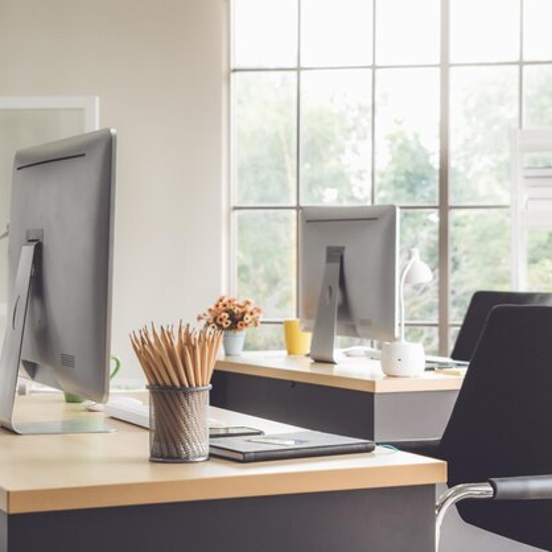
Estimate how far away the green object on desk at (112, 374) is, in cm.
279.9
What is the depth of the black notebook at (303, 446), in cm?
190.8
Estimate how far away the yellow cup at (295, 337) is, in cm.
463.3
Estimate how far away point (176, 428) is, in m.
1.837
